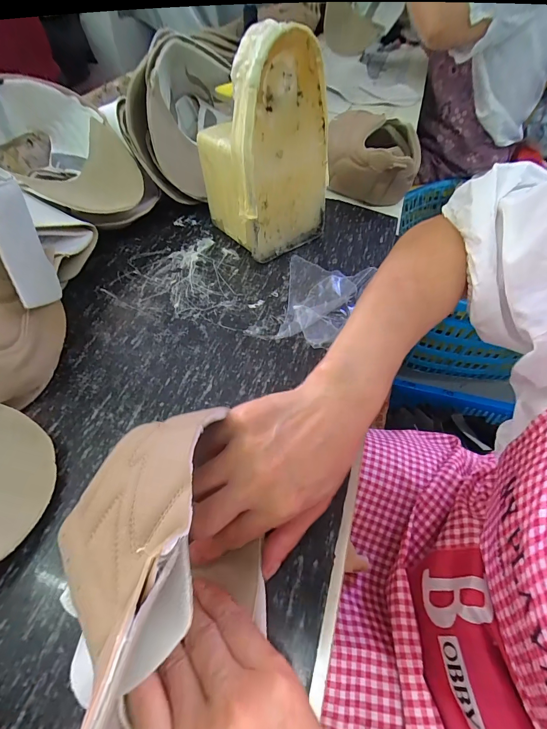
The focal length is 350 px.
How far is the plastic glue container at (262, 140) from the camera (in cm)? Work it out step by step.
Edge pixels: (265, 19), (265, 262)
Physical span: about 27.4 cm
Span in pixels = 262 - 19 = 243 px
Distance = focal length * physical span / span in pixels = 350 * 27.4 / 243 = 39.5 cm
